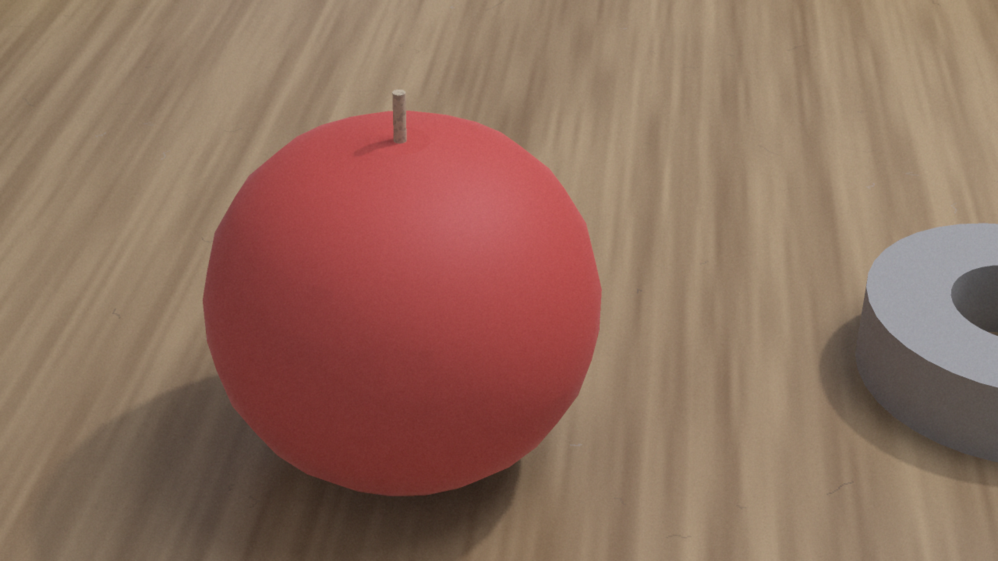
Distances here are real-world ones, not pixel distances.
distance between the spot at pixel (427,157) and the spot at pixel (263,207) = 1.3 inches
the spot at pixel (227,273) camera range = 12.0 inches
the spot at pixel (263,449) distance from the spot at pixel (276,168) = 2.7 inches
real distance the spot at pixel (849,490) to the spot at pixel (192,275) = 6.7 inches
the spot at pixel (276,168) camera range = 12.2 inches
